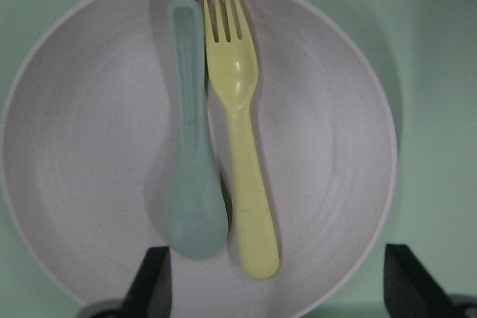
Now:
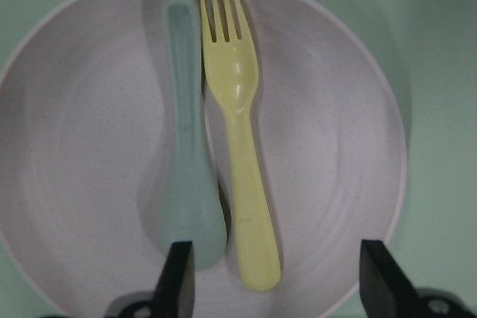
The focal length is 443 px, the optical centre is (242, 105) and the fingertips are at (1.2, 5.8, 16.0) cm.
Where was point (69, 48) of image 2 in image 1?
[81, 48]
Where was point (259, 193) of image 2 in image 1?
[258, 185]
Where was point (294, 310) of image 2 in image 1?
[292, 297]
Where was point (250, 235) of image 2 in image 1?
[249, 225]
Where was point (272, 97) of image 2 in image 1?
[271, 94]
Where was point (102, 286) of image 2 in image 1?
[111, 273]
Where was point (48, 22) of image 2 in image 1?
[63, 24]
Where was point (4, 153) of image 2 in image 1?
[20, 147]
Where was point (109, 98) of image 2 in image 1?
[118, 95]
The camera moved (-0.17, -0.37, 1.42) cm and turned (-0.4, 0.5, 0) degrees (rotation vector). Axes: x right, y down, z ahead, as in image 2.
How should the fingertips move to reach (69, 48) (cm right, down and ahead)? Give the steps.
Match in image 1: (81, 48)
Lens distortion: small
Without the rotation = (81, 48) rotated by (0.4, -0.5, 0) degrees = (76, 45)
Parallax in x = 76 - 69 = 7 px, too small to triangulate
Depth by eye: about 20.4 cm
Right of the camera = (x - centre x) * depth / focal length = (69 - 242) * 20.4 / 443 = -8.0 cm
Down from the camera = (y - centre y) * depth / focal length = (48 - 105) * 20.4 / 443 = -2.6 cm
Offset = (right, down, depth) - fingertips = (-8.0, -2.6, 20.4) - (1.2, 5.8, 16.0) = (-9.2, -8.4, 4.4) cm
Between the fingers? no
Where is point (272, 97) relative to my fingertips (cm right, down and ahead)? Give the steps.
Match in image 1: (271, 94)
Lens distortion: small
Without the rotation = (271, 94) rotated by (0.4, -0.5, 0) degrees = (267, 91)
Parallax in y = 91 - 97 = -6 px, too small to triangulate
Depth by eye: about 22.4 cm
Right of the camera = (x - centre x) * depth / focal length = (272 - 242) * 22.4 / 443 = 1.5 cm
Down from the camera = (y - centre y) * depth / focal length = (97 - 105) * 22.4 / 443 = -0.4 cm
Offset = (right, down, depth) - fingertips = (1.5, -0.4, 22.4) - (1.2, 5.8, 16.0) = (0.3, -6.2, 6.4) cm
Between the fingers? no
